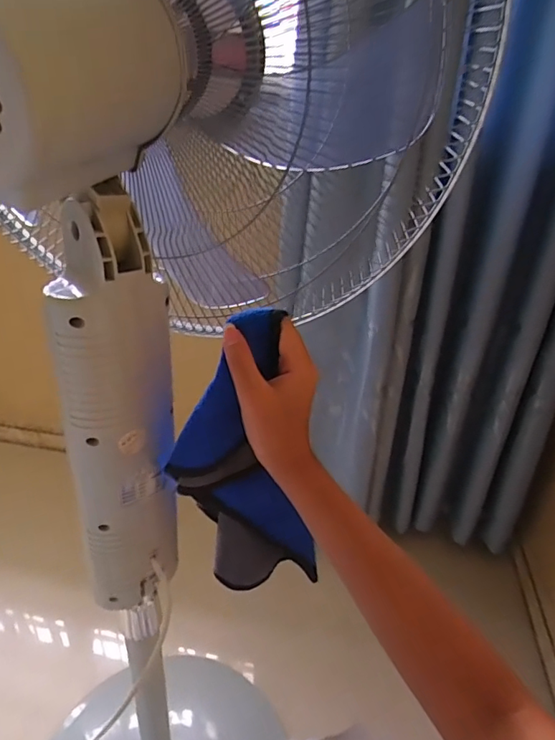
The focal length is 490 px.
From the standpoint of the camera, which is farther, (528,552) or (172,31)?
(528,552)

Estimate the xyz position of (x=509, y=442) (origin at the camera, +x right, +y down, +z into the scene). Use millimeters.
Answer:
(520, 163, 1106)

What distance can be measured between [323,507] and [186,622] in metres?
0.714

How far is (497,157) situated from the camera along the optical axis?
0.955 m

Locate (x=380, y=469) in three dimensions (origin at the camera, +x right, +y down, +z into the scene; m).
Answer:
(0.229, 0.221, 1.097)

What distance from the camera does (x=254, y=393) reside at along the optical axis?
1.143 ft

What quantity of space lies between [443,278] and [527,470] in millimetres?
488

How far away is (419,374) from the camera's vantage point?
1.037 m

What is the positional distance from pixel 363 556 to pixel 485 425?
32.02 inches

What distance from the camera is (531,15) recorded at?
87.8 cm

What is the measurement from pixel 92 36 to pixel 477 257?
0.836m

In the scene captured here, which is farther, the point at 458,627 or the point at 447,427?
the point at 447,427

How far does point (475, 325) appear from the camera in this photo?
1.014 meters

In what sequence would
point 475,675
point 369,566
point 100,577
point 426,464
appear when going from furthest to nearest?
point 426,464 → point 100,577 → point 369,566 → point 475,675

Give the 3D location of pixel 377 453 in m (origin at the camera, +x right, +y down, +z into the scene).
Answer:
(0.216, 0.181, 1.068)

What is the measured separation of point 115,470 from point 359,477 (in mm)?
717

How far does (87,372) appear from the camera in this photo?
388 millimetres

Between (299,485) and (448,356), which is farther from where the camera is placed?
(448,356)

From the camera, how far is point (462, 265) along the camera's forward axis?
3.162 feet

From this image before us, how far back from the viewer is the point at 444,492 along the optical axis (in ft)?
3.836

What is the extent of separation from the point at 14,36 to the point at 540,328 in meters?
0.995

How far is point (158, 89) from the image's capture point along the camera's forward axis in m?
0.329

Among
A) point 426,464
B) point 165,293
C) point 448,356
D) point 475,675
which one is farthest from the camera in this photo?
point 426,464
